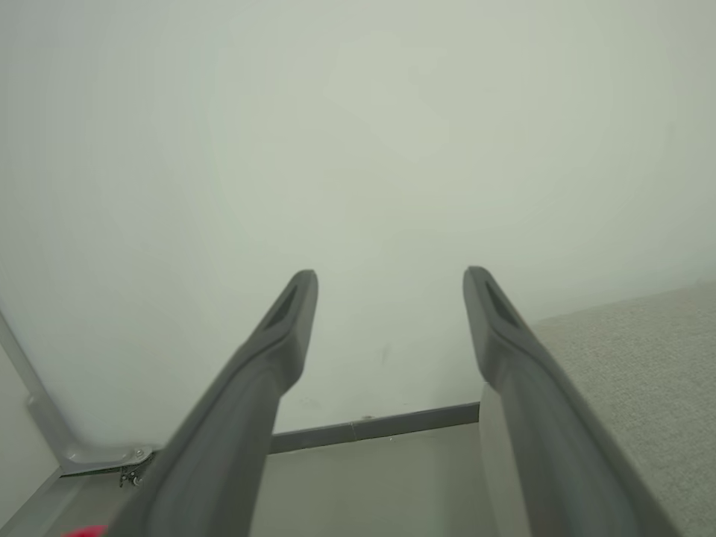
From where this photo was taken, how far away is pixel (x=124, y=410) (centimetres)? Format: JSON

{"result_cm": 82.7}

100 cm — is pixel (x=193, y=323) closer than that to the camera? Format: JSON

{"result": true}

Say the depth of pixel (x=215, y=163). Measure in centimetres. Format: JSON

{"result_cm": 63.2}

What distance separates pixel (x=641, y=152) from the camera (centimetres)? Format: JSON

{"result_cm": 54.9}

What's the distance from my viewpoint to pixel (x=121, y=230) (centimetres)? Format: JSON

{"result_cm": 68.9}

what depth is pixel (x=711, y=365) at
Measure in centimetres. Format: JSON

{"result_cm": 26.0}

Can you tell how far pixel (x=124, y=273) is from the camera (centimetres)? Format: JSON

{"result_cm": 71.6}

